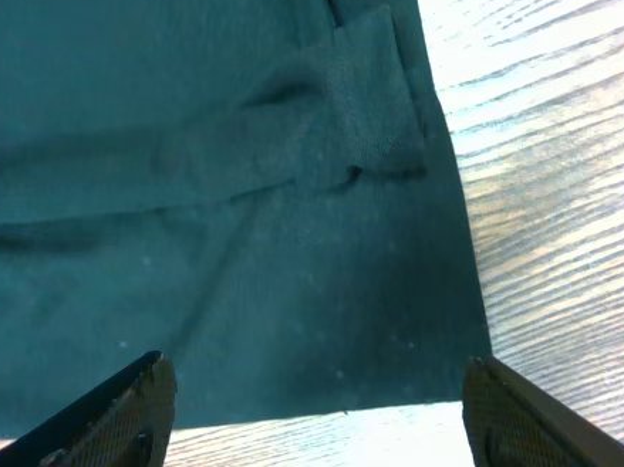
From fingertips to the black cloth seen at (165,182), what's the distance? (in centimeters) -> ~13.0 centimeters
